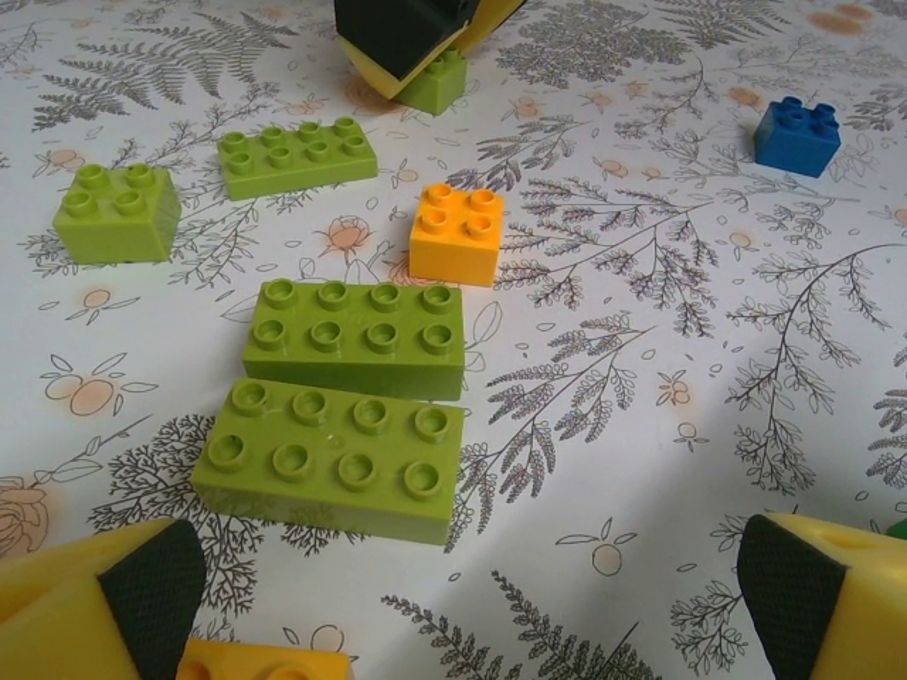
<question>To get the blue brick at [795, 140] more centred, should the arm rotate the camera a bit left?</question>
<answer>no</answer>
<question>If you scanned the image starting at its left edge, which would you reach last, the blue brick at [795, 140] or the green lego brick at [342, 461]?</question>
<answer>the blue brick</answer>
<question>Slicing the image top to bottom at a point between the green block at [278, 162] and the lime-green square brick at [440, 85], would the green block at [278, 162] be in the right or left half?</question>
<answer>left</answer>
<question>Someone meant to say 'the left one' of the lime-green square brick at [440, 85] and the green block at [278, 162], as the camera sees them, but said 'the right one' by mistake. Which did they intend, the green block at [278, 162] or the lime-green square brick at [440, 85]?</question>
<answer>the green block</answer>
